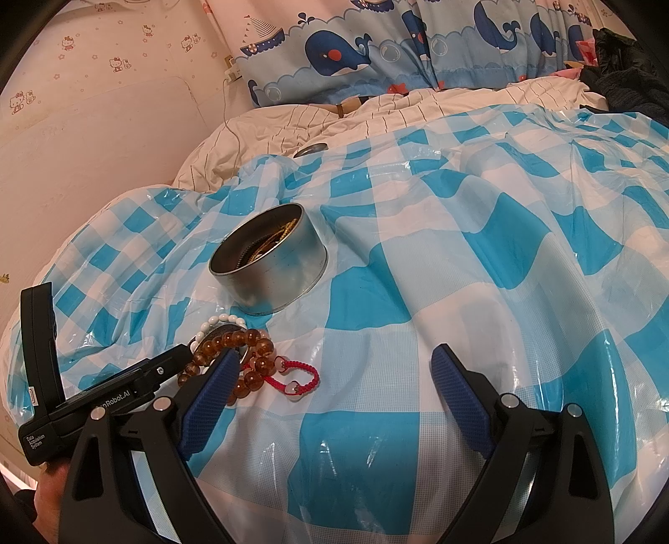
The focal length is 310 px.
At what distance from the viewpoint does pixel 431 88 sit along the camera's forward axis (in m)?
0.706

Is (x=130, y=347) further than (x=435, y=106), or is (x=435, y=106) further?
(x=435, y=106)

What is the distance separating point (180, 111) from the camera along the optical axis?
2.811ft

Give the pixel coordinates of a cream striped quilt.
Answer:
(376, 113)

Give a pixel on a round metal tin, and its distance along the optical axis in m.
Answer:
(272, 262), 0.179 m

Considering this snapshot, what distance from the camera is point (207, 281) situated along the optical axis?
250 millimetres

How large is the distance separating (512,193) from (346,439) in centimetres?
18.0

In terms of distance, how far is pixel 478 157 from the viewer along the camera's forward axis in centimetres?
19.5

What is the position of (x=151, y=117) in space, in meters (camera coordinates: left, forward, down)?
(0.798, 0.728, -0.707)

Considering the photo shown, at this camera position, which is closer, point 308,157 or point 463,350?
point 463,350

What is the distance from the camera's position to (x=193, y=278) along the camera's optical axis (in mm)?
262

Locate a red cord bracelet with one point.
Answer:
[299,377]

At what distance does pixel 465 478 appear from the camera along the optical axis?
69mm

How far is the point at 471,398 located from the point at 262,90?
118.2cm

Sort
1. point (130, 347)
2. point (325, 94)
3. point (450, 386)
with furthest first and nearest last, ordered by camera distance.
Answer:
point (325, 94), point (130, 347), point (450, 386)

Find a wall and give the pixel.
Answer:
(84, 147)

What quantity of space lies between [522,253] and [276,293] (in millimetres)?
169

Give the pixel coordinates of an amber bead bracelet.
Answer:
(251, 345)

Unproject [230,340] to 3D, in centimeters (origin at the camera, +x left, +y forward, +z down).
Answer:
(7.2, 16.4, 4.0)

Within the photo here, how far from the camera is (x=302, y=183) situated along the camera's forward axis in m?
0.420

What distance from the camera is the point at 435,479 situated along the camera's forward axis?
74mm
